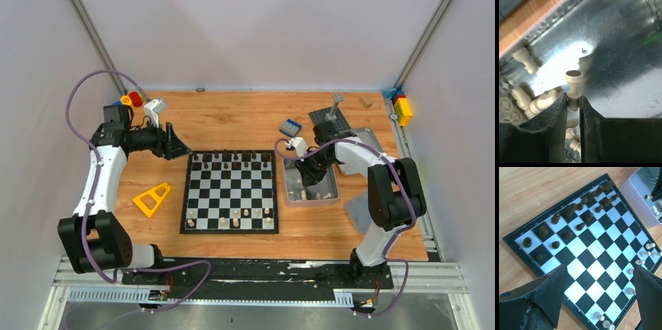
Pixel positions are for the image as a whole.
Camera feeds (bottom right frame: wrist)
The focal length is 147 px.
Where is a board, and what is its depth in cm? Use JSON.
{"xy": [596, 248], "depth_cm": 36.3}
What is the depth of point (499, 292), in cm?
27.5
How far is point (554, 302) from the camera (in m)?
0.105
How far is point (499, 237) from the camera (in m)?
0.288
